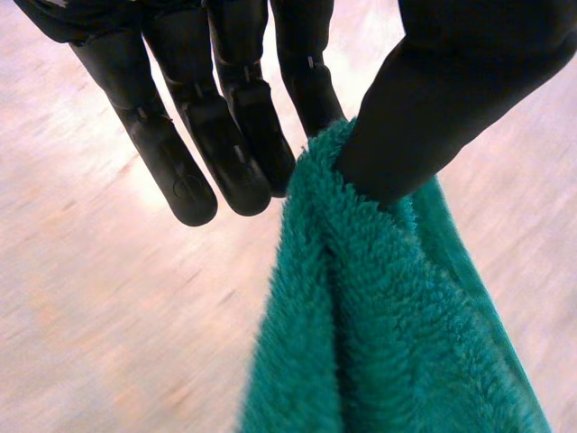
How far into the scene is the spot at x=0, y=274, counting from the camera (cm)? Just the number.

48.3

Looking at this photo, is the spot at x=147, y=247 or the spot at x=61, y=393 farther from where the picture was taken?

spot at x=147, y=247

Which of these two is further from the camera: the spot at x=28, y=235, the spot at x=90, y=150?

spot at x=90, y=150

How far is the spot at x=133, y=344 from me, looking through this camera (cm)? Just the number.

46.8

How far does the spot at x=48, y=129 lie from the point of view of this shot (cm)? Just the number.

60.6

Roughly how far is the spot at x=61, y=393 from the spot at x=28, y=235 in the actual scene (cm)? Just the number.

23.2

